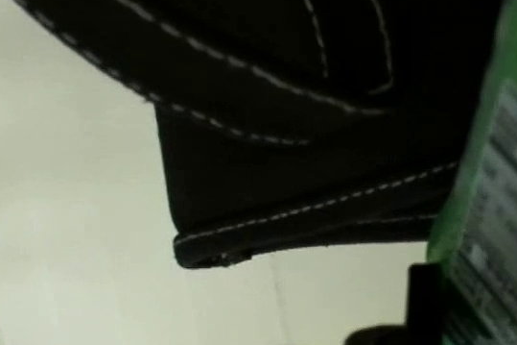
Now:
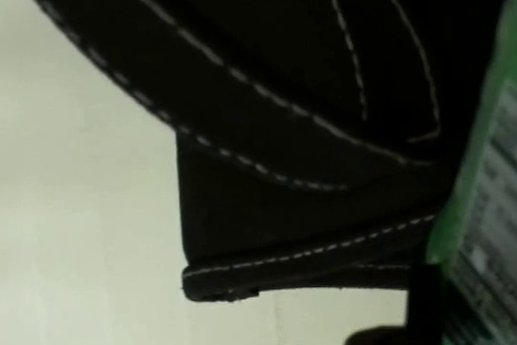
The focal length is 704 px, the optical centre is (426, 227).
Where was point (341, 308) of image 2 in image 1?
[341, 279]
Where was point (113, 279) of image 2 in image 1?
[119, 267]
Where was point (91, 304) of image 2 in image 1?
[100, 293]
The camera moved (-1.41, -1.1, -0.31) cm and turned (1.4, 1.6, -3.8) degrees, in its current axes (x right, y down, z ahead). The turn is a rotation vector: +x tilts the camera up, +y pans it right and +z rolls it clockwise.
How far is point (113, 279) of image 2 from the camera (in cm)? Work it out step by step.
Match in image 1: (119, 267)
Lens distortion: small
Without the rotation = (119, 267) rotated by (-1.4, -1.6, 3.8) degrees = (92, 263)
Shift in x = 92 − 113 = -21 px
Pixels from centre = 92 − 426 = -334 px
Depth = (focal length × move right − pixels from centre × move ahead) ÷ shift = (704 × (-1.41) − (-334) × (-0.31)) ÷ (-21) = (-992.64 − 103.54) ÷ (-21) = -1096.18 ÷ (-21) = 52.2 cm
